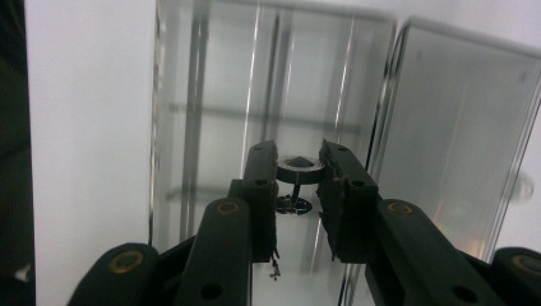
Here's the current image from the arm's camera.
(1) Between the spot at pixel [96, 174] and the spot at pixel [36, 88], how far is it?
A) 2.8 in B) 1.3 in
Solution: A
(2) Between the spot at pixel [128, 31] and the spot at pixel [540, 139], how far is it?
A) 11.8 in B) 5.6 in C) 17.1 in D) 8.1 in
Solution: A
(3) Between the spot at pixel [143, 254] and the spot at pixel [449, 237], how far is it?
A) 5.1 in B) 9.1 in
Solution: B
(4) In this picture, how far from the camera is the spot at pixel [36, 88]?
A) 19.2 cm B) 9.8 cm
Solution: A
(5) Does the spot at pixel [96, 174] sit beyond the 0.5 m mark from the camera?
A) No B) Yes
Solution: A
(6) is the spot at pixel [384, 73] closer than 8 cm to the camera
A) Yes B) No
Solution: B
